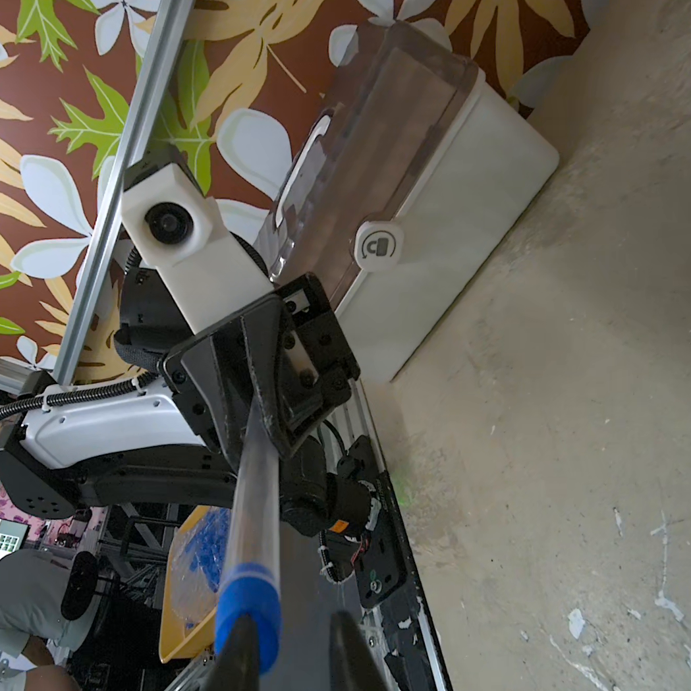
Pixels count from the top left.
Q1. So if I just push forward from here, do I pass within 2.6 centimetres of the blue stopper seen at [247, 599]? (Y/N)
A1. Y

